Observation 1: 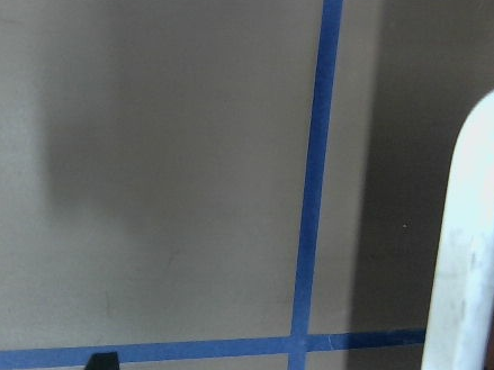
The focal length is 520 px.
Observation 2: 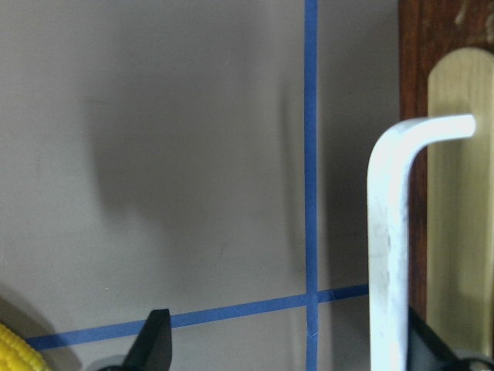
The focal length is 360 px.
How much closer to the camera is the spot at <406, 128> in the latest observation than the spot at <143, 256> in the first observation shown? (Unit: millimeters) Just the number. 121
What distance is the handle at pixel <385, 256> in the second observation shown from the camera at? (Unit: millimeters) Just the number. 132
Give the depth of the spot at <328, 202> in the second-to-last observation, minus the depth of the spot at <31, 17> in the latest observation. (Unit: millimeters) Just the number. 67
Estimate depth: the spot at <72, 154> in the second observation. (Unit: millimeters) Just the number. 227
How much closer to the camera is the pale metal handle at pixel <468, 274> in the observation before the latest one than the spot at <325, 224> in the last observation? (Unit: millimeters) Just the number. 162
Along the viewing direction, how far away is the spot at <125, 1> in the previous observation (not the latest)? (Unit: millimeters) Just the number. 228
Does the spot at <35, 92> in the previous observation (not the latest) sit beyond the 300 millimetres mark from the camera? No
